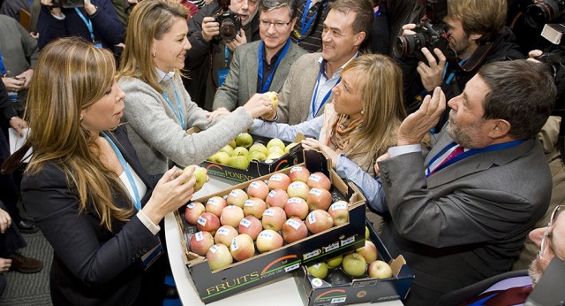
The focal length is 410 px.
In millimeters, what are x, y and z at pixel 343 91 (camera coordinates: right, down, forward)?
(340, -340, 2291)

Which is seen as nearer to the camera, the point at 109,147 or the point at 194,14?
the point at 109,147

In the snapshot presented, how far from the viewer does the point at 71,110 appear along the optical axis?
1586 mm

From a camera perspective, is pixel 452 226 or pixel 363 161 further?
pixel 363 161

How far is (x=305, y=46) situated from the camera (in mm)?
3527

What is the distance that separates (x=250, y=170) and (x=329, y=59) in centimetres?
109

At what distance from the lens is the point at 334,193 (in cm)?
190

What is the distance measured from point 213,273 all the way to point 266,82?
1.94m

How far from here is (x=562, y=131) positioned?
2068 millimetres

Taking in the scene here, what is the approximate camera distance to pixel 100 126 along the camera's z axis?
70.9 inches

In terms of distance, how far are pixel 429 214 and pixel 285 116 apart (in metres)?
1.51

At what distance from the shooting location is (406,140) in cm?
183

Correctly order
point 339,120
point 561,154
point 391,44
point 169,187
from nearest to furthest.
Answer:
point 169,187, point 561,154, point 339,120, point 391,44

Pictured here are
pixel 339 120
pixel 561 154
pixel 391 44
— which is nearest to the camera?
pixel 561 154

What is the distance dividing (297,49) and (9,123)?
2.44 m

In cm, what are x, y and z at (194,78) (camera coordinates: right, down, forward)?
(-82, -70, 386)

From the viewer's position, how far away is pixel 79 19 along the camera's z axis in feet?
12.4

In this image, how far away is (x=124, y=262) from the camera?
1.64 metres

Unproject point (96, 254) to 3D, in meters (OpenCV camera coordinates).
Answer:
(-0.72, 0.39, 1.60)

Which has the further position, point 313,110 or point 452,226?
point 313,110

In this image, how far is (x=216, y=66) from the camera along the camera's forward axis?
12.0ft

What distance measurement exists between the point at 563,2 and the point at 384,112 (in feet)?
4.39

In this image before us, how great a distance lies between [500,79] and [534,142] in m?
0.33
